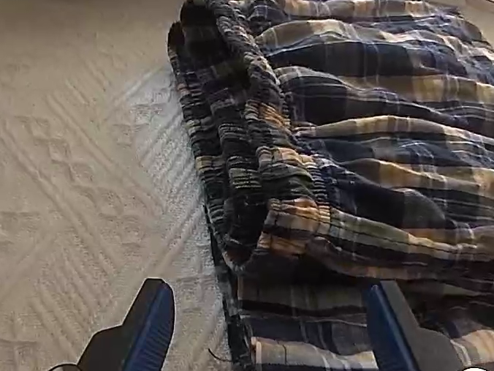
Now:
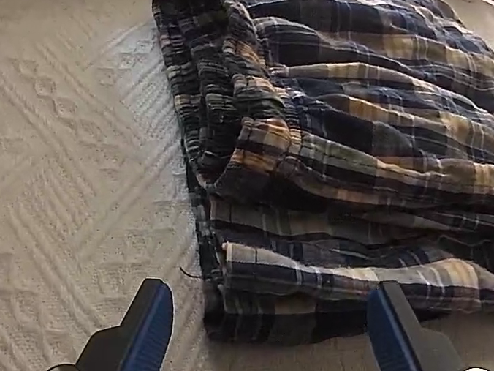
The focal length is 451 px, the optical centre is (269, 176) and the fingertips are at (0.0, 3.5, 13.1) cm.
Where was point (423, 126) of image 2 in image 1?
[456, 189]
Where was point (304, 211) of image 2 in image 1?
[332, 285]
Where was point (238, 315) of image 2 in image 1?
out of view
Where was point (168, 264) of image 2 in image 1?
[196, 346]
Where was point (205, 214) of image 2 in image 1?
[232, 290]
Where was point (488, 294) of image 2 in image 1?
out of view
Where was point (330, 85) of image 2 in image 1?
[359, 149]
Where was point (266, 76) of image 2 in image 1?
[291, 143]
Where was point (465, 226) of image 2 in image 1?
out of view
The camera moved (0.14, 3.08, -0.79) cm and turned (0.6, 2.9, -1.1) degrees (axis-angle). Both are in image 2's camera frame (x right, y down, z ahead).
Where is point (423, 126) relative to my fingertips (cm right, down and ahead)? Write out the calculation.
Match in image 1: (456, 189)
Lens distortion: large, but it has little effect on this depth
Without the rotation = (456, 189) rotated by (-0.6, -2.9, 1.1) degrees = (430, 197)
Parallax in y = 197 - 126 = 71 px
Pixels from centre = 197 - 176 = 21 px
Depth = (focal length * move down - pixels from centre * move ahead) / parallax = (451 * 3.08 - 21 * (-0.79)) / 71 = (1389.08 - (-16.59)) / 71 = 1405.67 / 71 = 19.8 cm
Right of the camera ~ 7.1 cm
Down from the camera ~ -2.3 cm
From the fingertips = (right, down, depth) - fingertips = (7.1, -2.3, 19.8) - (0.0, 3.5, 13.1) = (7.1, -5.8, 6.7) cm
Between the fingers? no
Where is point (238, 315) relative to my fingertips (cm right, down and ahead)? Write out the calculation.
Match in image 1: out of view, so can't triangulate
Depth ~ 13.5 cm
Right of the camera ~ -1.0 cm
Down from the camera ~ 4.3 cm
From the fingertips = (right, down, depth) - fingertips = (-1.0, 4.3, 13.5) - (0.0, 3.5, 13.1) = (-1.0, 0.8, 0.4) cm
Between the fingers? yes
